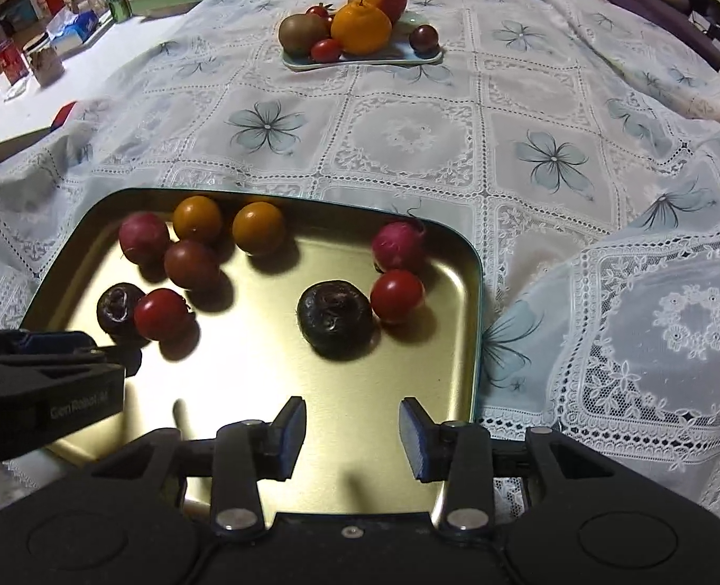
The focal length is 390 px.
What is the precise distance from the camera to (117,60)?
674 millimetres

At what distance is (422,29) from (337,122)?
0.620ft

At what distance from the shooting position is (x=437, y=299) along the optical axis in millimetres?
260

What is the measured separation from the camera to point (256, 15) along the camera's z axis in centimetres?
50.7

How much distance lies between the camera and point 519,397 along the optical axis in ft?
0.622

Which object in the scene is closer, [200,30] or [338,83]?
[338,83]

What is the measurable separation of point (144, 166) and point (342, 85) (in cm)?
22.0

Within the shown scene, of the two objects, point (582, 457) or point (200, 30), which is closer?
point (582, 457)

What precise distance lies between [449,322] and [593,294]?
3.76 inches

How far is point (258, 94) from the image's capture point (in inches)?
14.44

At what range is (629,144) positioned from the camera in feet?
1.124

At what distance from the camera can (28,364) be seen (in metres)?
0.108

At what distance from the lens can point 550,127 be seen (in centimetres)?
33.7

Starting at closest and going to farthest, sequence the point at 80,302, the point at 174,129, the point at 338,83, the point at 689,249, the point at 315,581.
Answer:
the point at 315,581
the point at 689,249
the point at 80,302
the point at 174,129
the point at 338,83

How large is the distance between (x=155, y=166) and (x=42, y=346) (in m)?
0.213

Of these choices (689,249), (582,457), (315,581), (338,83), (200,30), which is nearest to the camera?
(315,581)

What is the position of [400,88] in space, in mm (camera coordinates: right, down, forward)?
(43, -212, 368)

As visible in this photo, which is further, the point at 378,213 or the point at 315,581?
the point at 378,213

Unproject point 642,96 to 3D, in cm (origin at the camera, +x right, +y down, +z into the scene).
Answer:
(40.6, -28.8, 40.5)

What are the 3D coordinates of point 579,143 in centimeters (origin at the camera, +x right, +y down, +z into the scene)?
(21.6, -14.9, 32.6)

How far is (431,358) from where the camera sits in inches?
9.45

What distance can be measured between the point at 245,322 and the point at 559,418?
19.7 centimetres

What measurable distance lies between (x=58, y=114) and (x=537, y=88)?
81.2 cm
